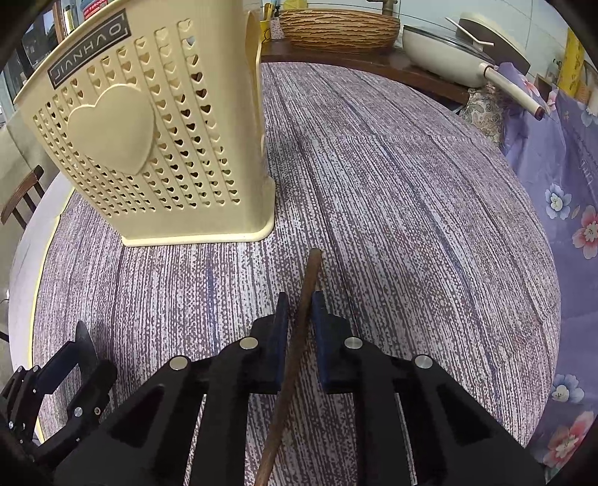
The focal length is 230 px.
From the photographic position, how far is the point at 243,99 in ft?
0.24

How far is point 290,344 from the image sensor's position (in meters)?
0.12

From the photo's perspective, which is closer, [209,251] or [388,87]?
[209,251]

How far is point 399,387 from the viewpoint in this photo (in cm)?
6.3

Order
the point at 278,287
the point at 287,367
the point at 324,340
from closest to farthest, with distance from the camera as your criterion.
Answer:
the point at 324,340, the point at 287,367, the point at 278,287

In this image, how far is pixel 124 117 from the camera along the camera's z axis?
64mm

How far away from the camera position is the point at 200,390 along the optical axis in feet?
0.21

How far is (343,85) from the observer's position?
30.8 centimetres

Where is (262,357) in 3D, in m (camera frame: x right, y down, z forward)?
(-0.013, 0.042, 0.075)

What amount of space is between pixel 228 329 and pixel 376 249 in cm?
10.5

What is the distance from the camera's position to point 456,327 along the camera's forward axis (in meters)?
0.11

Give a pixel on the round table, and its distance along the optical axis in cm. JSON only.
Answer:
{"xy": [410, 187], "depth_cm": 17.7}

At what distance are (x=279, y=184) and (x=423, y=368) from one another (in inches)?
6.23

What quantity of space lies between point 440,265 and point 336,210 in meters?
0.09

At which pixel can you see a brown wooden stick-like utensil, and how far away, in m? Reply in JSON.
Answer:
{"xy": [299, 328], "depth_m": 0.120}

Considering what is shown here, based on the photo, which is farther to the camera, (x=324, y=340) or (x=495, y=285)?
(x=495, y=285)

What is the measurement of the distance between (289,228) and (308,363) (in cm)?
8.7

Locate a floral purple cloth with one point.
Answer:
(572, 209)

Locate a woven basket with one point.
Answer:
(337, 25)

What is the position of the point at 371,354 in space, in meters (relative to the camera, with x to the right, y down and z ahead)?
(0.025, 0.039, 0.071)

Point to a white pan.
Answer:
[448, 48]

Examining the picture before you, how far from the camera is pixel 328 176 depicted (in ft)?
0.60
